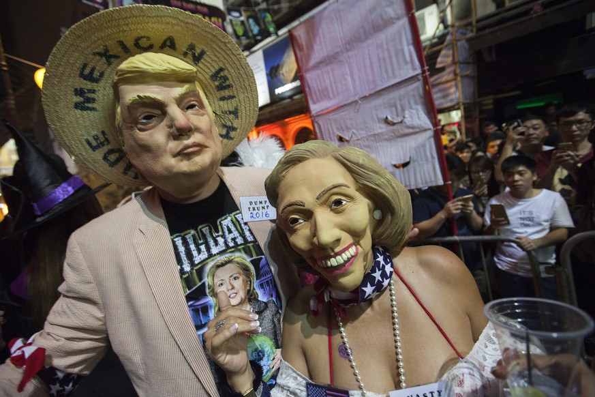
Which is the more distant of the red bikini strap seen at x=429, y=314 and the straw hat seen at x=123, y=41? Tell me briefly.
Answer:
The farther one is the straw hat.
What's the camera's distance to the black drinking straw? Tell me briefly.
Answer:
Estimated at 425mm.
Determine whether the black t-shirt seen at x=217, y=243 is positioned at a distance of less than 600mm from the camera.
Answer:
No
